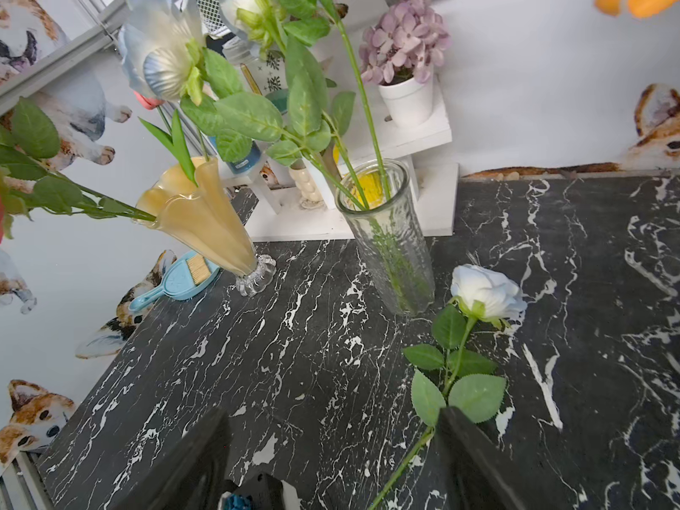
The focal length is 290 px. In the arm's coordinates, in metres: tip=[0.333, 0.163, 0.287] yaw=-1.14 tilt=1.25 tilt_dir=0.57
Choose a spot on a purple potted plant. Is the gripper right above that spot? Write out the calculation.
Purple potted plant: pixel (406, 44)
Going straight down, the gripper lands at: (442, 504)
Gap right in the image ≈ 0.081 m (measured parallel to the ground, though from here the point appears left of the landing spot)
Gap up in the image ≈ 0.334 m
Image right, in the arm's axes = (cos(yaw), sin(yaw)) = (cos(-1.14), sin(-1.14)) = (0.418, -0.909)
Image up, in the arm's axes = (-sin(yaw), cos(yaw)) = (0.909, 0.418)
Move = gap right × image right + gap up × image up = 0.081 × (0.418, -0.909) + 0.334 × (0.909, 0.418) = (0.337, 0.066) m
Target = tip + move = (0.333, 0.163) + (0.337, 0.066) = (0.670, 0.229) m
Length of the move = √(0.337² + 0.066²) = 0.343 m
Lined up (within 0.02 m)? 0.343 ≥ 0.02, so no
